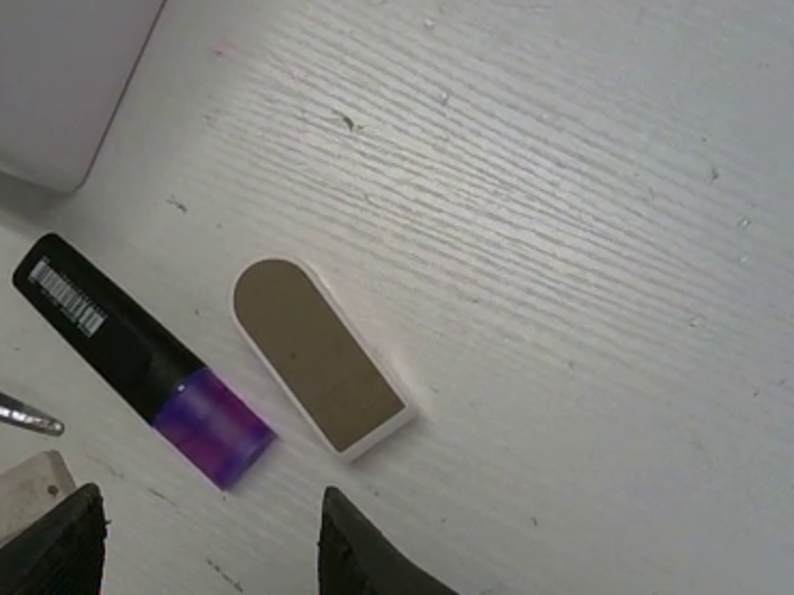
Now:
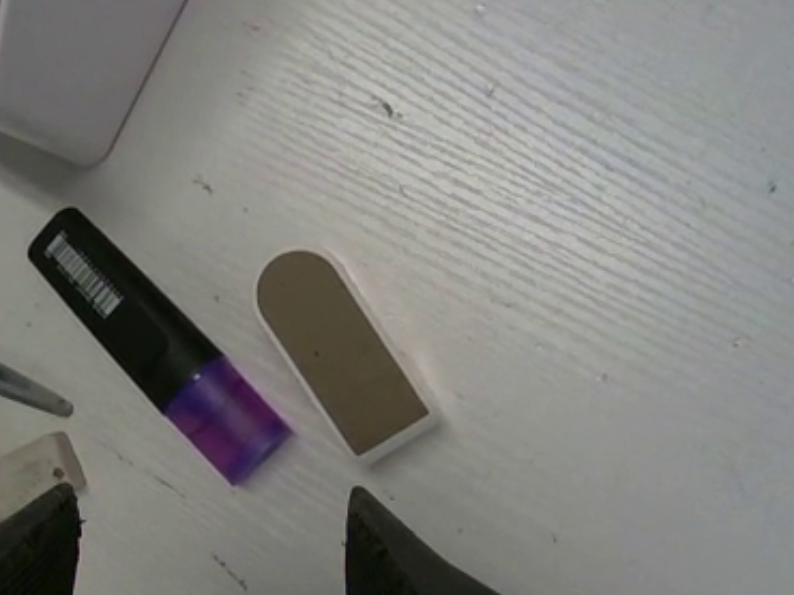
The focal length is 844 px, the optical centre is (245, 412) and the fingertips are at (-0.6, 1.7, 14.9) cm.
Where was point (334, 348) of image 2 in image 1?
[310, 349]
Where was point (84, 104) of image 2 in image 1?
[60, 133]
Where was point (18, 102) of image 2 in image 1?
out of view
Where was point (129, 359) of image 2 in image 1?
[116, 375]
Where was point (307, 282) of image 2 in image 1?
[281, 288]
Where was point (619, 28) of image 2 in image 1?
[561, 34]
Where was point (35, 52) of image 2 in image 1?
[10, 85]
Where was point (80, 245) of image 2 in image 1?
[62, 269]
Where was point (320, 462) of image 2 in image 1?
[304, 463]
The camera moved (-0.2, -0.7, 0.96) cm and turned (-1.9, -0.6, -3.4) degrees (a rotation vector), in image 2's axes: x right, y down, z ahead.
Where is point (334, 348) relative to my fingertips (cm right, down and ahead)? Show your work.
Match in image 1: (310, 349)
Lens distortion: small
Corrected for the turn = (310, 349) rotated by (1.9, 0.6, 3.4) degrees = (324, 325)
Disparity in y = 325 - 348 = -23 px
Pixels from centre = 325 - 412 = -87 px
Depth = (focal length * move down - pixels from centre * move ahead) / disparity = (844 * (-0.7) - (-87) * 0.96) / (-23) = (-590.8 - (-83.52)) / (-23) = -507.28 / (-23) = 22.1 cm
Right of the camera = (x - centre x) * depth / focal length = (334 - 245) * 22.1 / 844 = 2.3 cm
Down from the camera = (y - centre y) * depth / focal length = (348 - 412) * 22.1 / 844 = -1.7 cm
From the fingertips = (right, down, depth) - fingertips = (2.3, -1.7, 22.1) - (-0.6, 1.7, 14.9) = (2.9, -3.4, 7.2) cm
Between the fingers? no
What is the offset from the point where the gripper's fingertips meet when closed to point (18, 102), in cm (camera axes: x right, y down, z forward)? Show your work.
Match in image 1: out of view, so can't triangulate
Depth ~ 22.2 cm
Right of the camera = (x - centre x) * depth / focal length = (18 - 245) * 22.2 / 844 = -6.0 cm
Down from the camera = (y - centre y) * depth / focal length = (102 - 412) * 22.2 / 844 = -8.2 cm
From the fingertips = (right, down, depth) - fingertips = (-6.0, -8.2, 22.2) - (-0.6, 1.7, 14.9) = (-5.4, -9.9, 7.3) cm
Between the fingers? no
